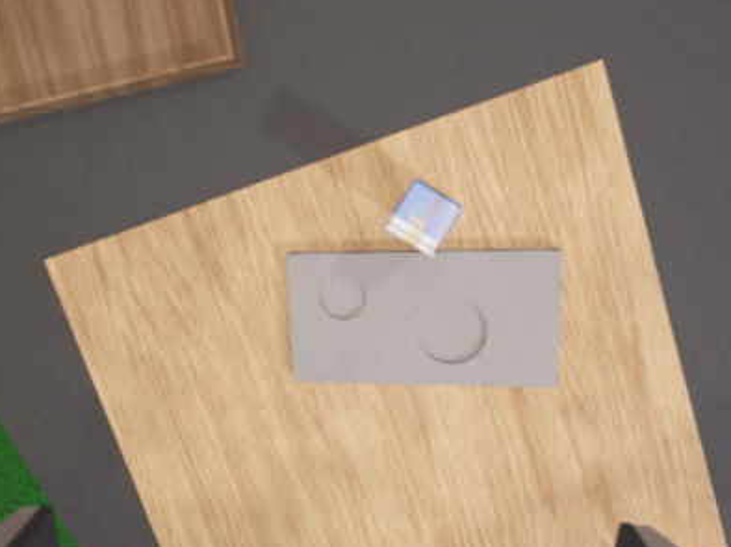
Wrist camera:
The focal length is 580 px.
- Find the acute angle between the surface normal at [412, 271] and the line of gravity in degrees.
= 0
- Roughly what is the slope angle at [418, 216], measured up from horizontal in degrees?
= 0
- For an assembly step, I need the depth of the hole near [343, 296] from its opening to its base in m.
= 0.004
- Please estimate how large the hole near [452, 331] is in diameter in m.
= 0.037
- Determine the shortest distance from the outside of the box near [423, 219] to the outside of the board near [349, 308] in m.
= 0.005
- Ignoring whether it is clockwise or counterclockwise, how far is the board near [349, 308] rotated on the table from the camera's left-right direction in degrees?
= 2
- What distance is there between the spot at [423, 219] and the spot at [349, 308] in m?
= 0.100
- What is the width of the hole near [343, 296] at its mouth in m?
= 0.026
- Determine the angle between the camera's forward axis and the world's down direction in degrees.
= 11
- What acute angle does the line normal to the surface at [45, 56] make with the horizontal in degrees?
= 90
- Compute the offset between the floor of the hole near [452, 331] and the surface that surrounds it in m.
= 0.004
